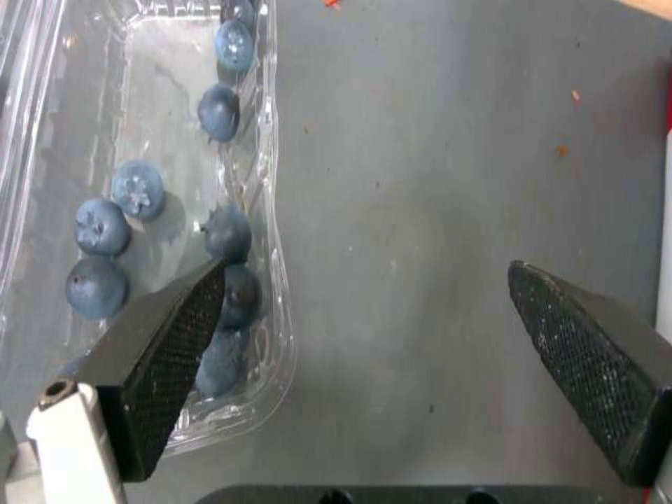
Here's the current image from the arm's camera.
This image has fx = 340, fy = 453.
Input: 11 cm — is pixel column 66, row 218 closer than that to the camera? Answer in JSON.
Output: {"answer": false}
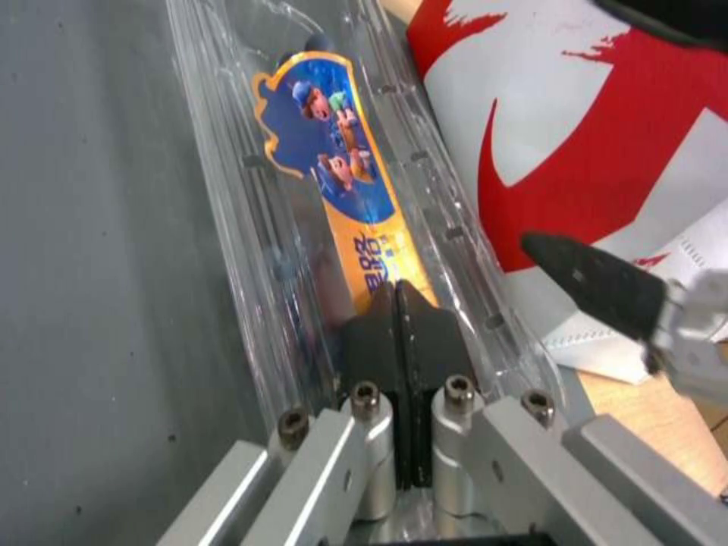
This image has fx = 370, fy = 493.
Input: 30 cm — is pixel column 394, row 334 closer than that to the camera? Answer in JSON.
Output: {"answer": true}
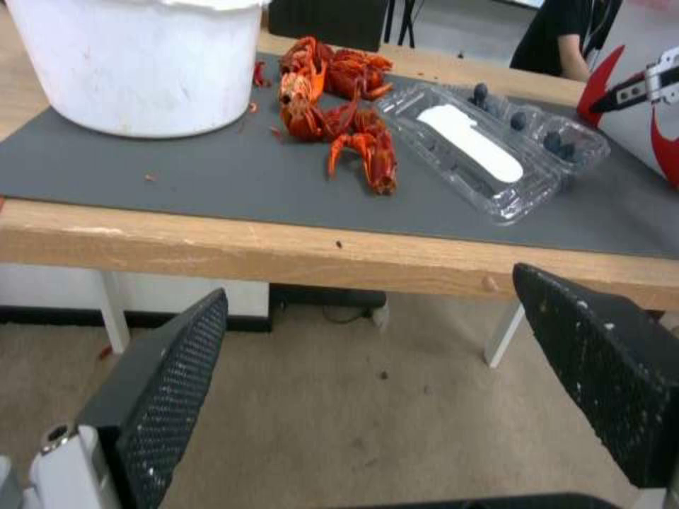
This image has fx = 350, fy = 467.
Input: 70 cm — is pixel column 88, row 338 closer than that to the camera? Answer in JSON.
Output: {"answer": false}
